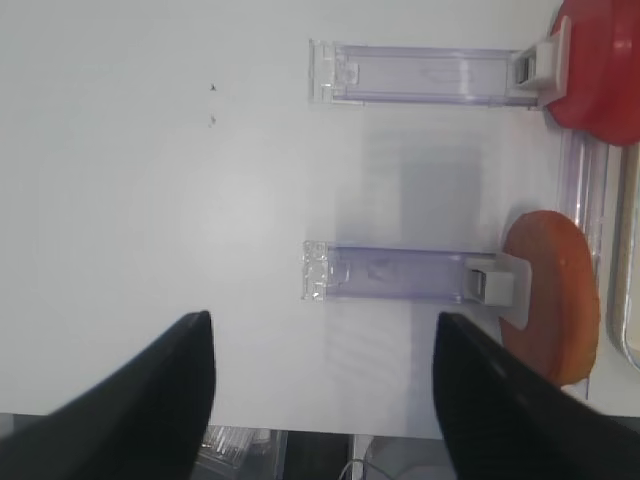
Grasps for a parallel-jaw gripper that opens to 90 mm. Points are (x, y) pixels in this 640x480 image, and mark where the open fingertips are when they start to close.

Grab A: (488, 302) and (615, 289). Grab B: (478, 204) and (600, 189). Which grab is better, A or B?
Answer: A

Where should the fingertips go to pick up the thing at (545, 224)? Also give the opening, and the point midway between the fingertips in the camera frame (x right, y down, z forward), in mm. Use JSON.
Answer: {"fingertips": [[558, 381], [559, 209]], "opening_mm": 90, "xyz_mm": [123, 41, 255]}

